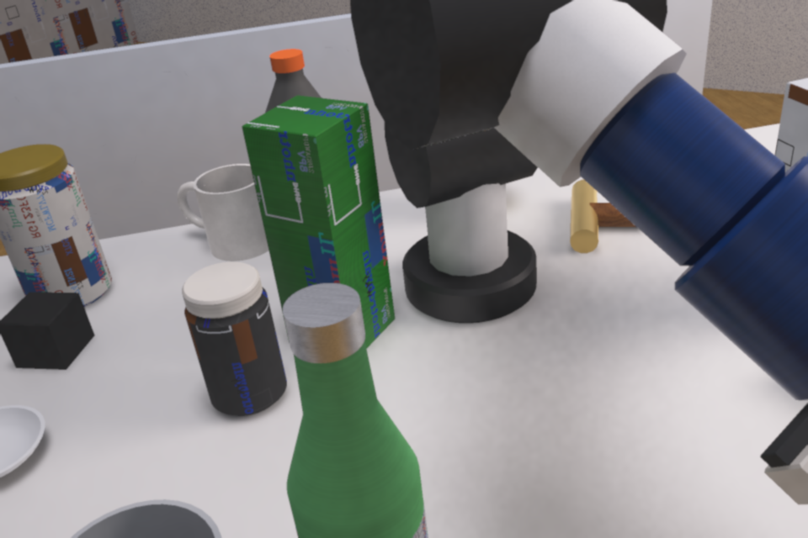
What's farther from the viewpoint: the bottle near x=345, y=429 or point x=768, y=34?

point x=768, y=34

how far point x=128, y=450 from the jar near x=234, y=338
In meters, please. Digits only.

0.123

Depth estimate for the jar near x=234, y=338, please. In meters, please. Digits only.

0.551

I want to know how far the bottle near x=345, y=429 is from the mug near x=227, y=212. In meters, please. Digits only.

0.501

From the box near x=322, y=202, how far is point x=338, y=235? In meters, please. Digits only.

0.033

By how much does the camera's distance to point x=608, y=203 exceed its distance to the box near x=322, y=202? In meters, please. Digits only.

0.215

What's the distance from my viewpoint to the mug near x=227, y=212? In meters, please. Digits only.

0.773

